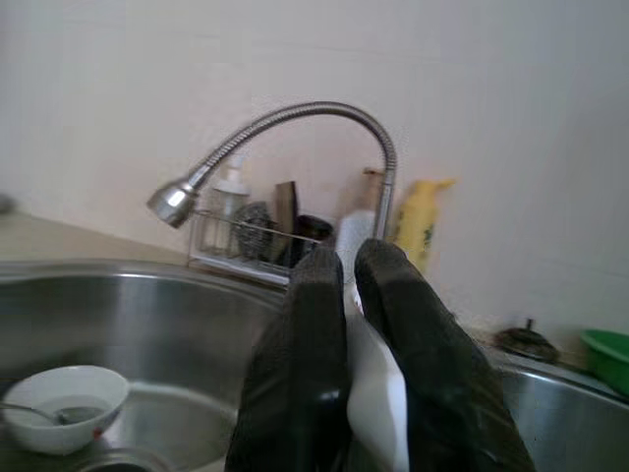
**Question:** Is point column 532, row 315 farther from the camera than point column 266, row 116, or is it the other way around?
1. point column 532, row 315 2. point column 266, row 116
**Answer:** 1

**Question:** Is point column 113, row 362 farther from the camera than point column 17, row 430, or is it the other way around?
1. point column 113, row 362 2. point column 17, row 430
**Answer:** 1

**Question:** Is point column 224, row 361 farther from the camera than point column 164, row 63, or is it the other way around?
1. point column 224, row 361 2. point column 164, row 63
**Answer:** 2

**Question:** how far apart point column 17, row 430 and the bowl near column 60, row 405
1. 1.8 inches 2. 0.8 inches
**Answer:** 1

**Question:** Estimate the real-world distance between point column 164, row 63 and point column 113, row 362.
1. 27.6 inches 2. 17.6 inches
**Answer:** 2

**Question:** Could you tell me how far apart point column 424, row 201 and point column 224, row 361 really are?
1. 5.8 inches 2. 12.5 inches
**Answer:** 2

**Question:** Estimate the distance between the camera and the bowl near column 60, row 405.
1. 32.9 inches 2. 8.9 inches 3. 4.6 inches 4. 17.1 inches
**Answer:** 4

